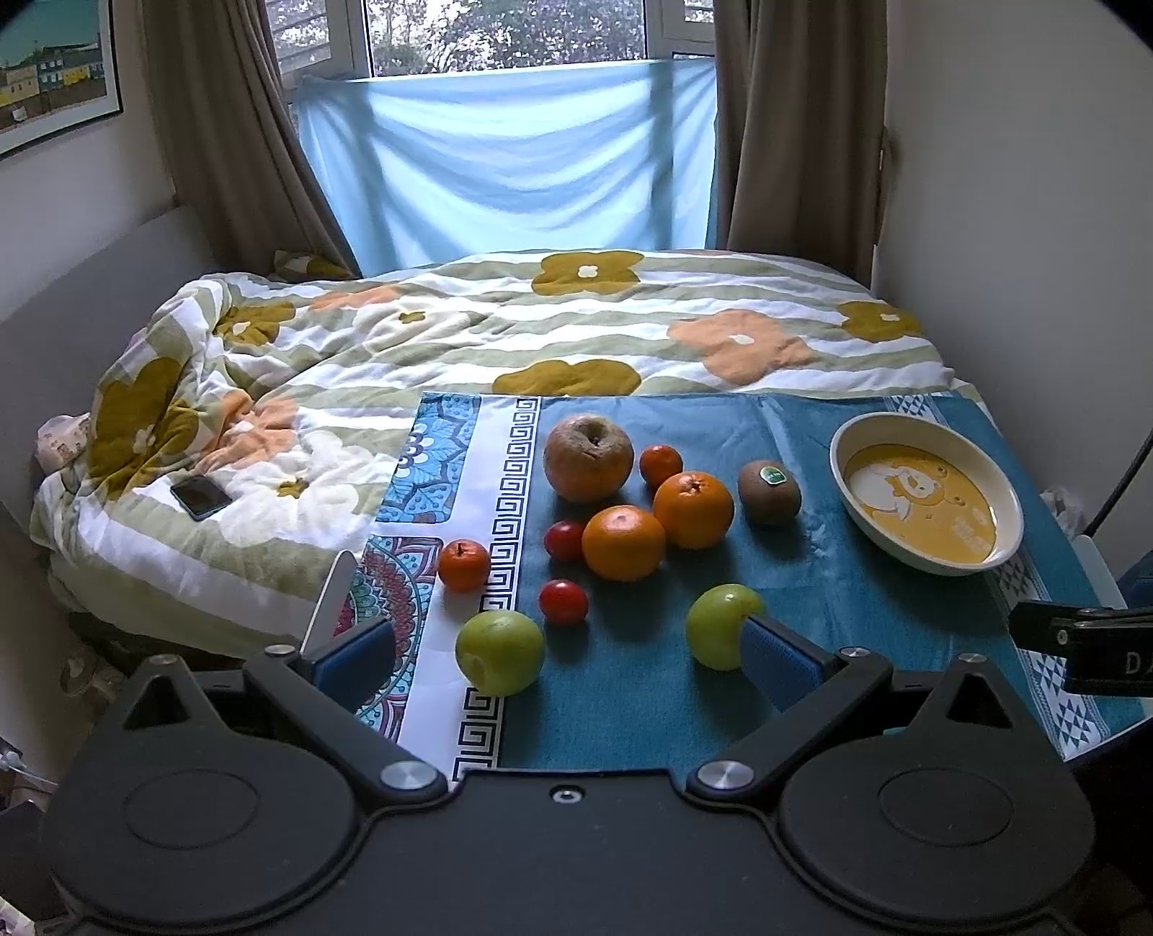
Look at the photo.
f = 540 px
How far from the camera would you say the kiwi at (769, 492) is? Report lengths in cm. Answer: 39.4
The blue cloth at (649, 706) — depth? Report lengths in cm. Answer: 31.1
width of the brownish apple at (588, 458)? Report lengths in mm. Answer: 70
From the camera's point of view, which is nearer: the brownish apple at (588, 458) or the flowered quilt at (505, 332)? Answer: brownish apple
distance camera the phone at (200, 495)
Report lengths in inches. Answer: 30.0
